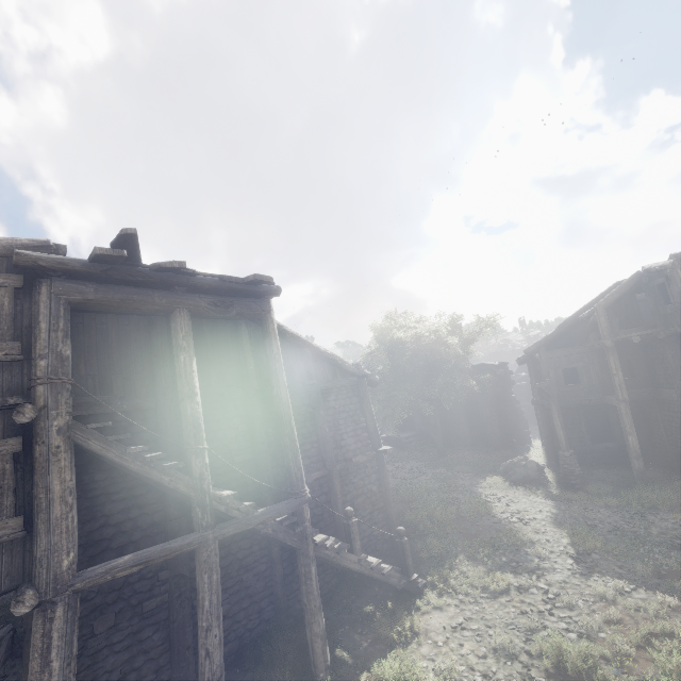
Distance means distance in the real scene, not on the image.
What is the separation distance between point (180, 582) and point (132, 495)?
239cm

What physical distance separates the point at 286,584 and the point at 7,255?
10268mm

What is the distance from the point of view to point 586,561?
10.4 metres

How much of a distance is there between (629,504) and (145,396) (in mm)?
17982

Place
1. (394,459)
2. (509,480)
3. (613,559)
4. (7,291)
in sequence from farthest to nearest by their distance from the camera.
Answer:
(394,459) → (509,480) → (613,559) → (7,291)

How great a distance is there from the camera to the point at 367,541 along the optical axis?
12102 mm

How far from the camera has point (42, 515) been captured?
539 centimetres

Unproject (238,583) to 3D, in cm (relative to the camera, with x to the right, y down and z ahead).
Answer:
(-269, 643, 901)

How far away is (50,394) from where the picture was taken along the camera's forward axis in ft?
19.1

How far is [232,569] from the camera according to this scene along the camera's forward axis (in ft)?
29.5

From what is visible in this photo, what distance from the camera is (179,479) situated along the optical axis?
22.3ft

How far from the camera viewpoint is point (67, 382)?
19.8ft

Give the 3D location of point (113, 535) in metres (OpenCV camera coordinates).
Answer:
(-5.07, 4.36, 7.61)

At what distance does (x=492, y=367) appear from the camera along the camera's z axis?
2672 centimetres

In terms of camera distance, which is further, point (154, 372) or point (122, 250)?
point (154, 372)

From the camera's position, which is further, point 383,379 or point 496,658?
point 383,379

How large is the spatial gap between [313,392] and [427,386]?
1482cm

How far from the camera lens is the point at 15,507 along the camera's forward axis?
5402 mm

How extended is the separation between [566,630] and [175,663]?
29.5 feet

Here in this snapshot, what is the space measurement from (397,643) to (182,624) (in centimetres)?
513

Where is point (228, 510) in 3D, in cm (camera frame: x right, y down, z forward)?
(-239, 361, 723)

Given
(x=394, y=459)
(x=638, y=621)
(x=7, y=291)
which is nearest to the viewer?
(x=7, y=291)

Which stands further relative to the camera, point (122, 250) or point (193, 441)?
point (193, 441)
